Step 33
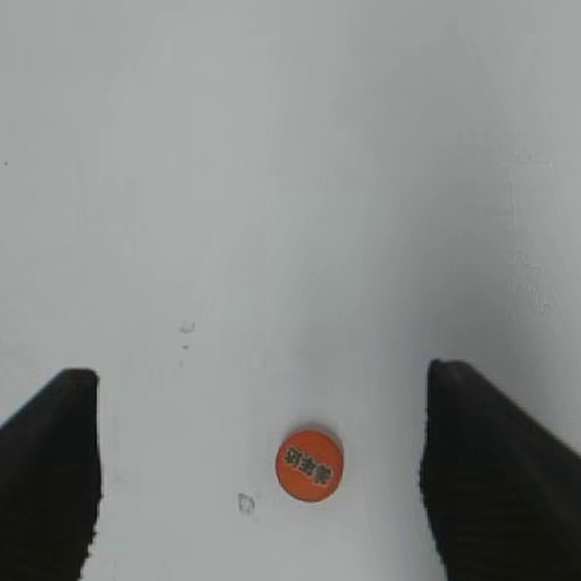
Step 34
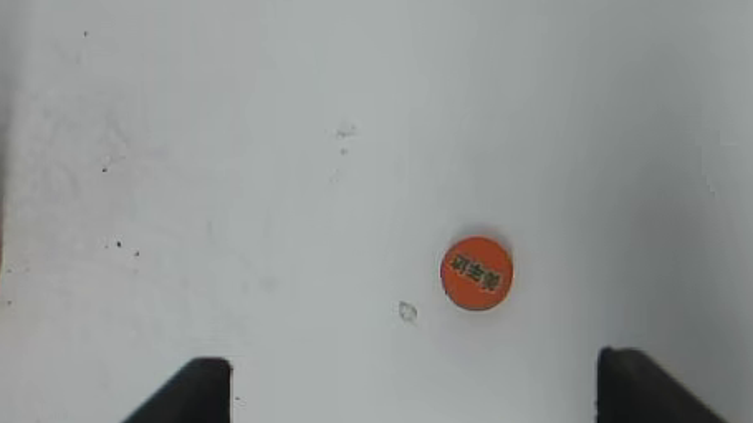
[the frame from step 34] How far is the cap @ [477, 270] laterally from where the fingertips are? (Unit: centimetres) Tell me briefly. Relative to the jaws, the side-to-side position of the cap @ [477, 270] is 2.8 centimetres right.
